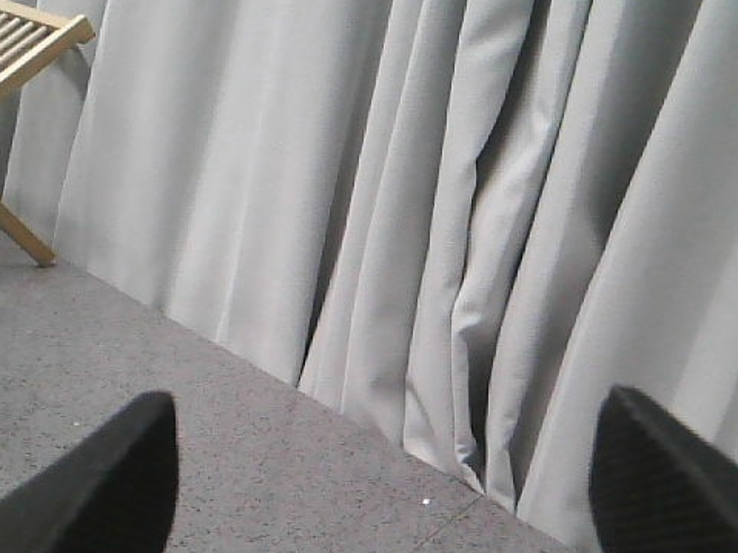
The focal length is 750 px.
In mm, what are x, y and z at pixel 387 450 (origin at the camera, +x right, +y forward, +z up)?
(16, 640, -145)

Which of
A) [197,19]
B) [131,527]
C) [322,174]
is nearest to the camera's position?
[131,527]

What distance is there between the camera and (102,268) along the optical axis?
2.792 ft

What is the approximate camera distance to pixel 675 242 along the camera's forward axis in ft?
1.66

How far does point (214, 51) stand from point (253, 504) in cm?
45.0

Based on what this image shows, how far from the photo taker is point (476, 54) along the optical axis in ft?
1.81

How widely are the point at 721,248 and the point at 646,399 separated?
45.0 centimetres

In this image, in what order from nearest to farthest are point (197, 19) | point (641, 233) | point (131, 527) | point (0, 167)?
point (131, 527)
point (641, 233)
point (197, 19)
point (0, 167)

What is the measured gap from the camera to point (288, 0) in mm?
657

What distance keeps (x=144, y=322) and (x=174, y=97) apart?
228mm

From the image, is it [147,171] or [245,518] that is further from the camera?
[147,171]

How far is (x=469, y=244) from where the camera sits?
1.880ft

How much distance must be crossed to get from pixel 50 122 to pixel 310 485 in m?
0.54

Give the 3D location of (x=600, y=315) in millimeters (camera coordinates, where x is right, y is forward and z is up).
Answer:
(163, 528, -27)

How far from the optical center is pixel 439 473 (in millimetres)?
624

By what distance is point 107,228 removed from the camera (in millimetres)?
836

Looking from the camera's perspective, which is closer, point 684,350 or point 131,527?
point 131,527

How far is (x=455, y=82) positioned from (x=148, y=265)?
1.356ft

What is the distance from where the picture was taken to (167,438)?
0.11m

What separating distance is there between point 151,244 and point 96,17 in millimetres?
253

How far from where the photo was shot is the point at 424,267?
0.63 m

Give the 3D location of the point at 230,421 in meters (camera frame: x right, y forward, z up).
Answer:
(-0.113, 0.630, -0.118)

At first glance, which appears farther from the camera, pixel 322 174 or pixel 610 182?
pixel 322 174
